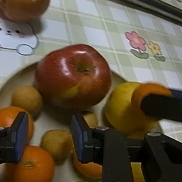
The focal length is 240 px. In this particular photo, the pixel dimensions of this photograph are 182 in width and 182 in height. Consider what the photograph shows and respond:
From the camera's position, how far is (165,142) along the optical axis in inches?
3.77

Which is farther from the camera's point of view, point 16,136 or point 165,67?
point 165,67

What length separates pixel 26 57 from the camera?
25.5 cm

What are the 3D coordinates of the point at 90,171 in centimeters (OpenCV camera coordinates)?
(0.2, 7.0, 20.1)

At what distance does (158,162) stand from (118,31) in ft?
1.03

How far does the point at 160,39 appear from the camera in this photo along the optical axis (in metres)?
0.43

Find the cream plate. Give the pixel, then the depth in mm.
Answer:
(2,92), 193 mm

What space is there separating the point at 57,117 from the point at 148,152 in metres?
0.15

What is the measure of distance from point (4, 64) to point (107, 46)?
154 millimetres

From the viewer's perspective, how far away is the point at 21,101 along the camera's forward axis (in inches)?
7.78

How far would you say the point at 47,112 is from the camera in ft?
0.76

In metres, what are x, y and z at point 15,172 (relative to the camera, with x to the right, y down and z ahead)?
(-0.053, 0.062, 0.163)

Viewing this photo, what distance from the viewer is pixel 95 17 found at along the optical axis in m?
0.36

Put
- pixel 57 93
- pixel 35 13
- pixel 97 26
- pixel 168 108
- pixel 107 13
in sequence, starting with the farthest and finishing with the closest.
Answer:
pixel 107 13 → pixel 97 26 → pixel 35 13 → pixel 57 93 → pixel 168 108

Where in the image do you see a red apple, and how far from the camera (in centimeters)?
(73,75), 19.8 centimeters

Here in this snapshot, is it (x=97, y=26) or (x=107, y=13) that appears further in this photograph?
(x=107, y=13)

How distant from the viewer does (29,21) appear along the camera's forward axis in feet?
0.94

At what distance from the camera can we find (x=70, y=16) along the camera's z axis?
32.8 cm

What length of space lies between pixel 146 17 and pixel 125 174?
1.364 feet

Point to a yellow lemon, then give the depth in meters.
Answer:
[122, 106], 0.230 meters
